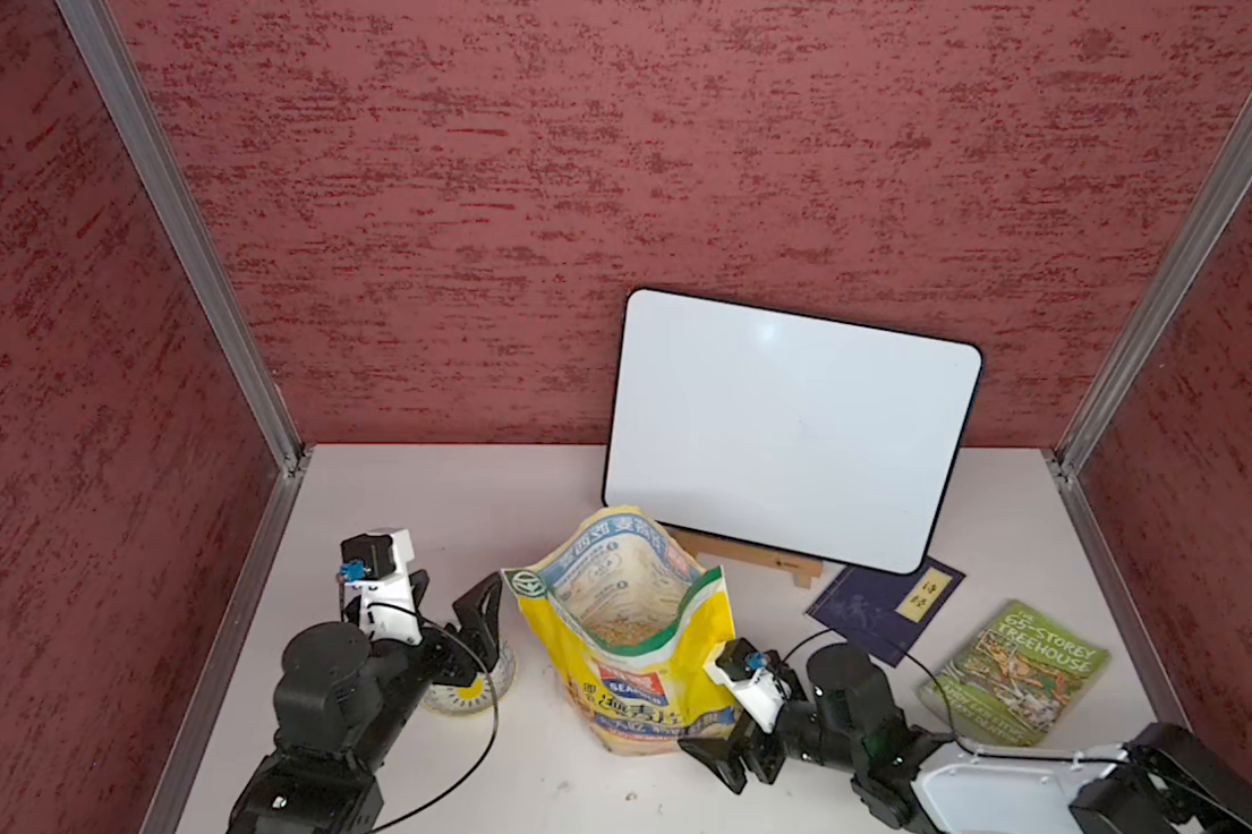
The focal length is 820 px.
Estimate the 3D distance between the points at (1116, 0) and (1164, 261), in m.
0.332
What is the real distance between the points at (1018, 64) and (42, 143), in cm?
95.5
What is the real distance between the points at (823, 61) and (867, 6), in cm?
6.1
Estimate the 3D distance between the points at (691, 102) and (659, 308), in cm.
22.0
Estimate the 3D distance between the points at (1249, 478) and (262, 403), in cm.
126.2
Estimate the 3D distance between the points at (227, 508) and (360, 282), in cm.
35.5
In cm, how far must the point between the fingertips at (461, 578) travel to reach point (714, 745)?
29.0
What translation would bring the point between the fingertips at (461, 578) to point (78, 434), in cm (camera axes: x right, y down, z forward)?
-39.3, -13.8, 6.3
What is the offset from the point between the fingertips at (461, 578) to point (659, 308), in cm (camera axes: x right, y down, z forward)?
18.5, -30.5, 22.5
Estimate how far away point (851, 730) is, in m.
0.712
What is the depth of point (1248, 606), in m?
0.915
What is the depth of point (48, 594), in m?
0.767
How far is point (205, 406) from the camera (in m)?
1.050
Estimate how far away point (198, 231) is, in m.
0.976
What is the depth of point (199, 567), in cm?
103.5
